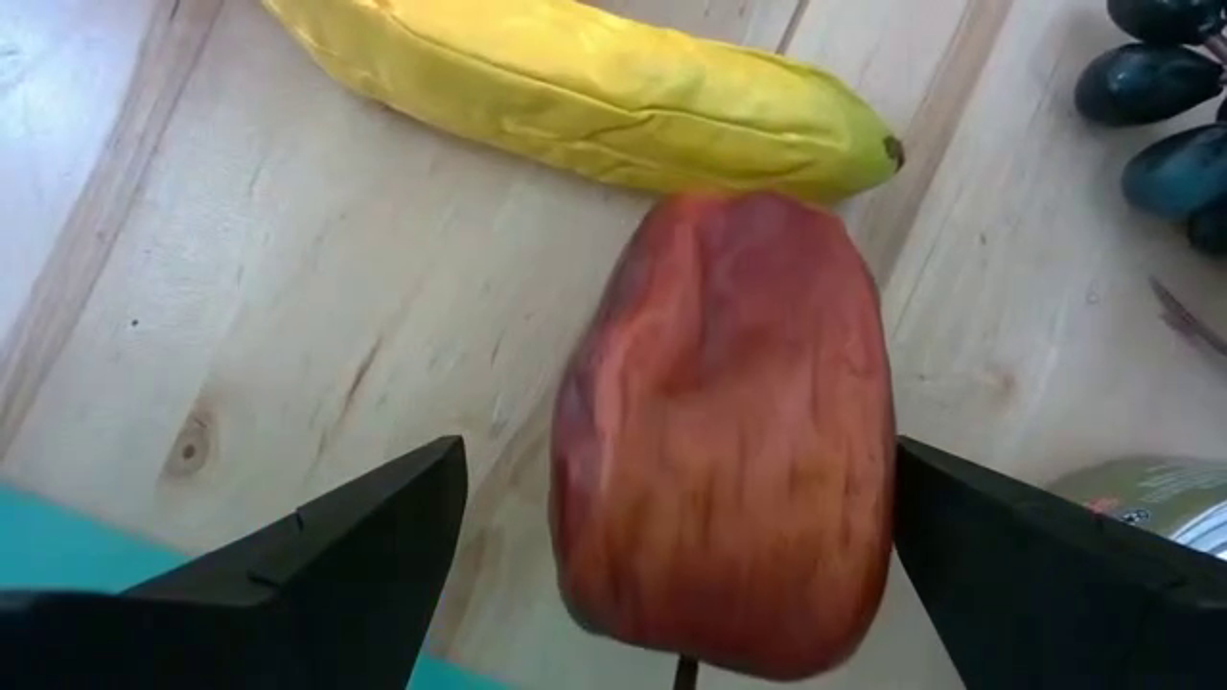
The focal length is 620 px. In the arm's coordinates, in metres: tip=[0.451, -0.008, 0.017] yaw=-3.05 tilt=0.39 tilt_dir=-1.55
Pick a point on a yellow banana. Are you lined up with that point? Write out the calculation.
Yellow banana: pixel (574, 87)
Going straight down, the gripper lands at: (676, 457)
Gap right in the picture ≈ -0.018 m
Gap up in the picture ≈ 0.066 m
Picture right, in the arm's axes = (cos(yaw), sin(yaw)) = (cos(-3.05), sin(-3.05)) = (-0.996, -0.091)
Picture up, in the arm's axes = (-sin(yaw), cos(yaw)) = (0.091, -0.996)
Move = gap right × picture right + gap up × picture up = -0.018 × (-0.996, -0.091) + 0.066 × (0.091, -0.996) = (0.024, -0.064) m
New position = tip + move = (0.451, -0.008) + (0.024, -0.064) = (0.475, -0.072) m
Distance to move = √(0.024² + (-0.064)²) = 0.068 m
Lined up (within 0.02 m)? 0.068 ≥ 0.02, so no
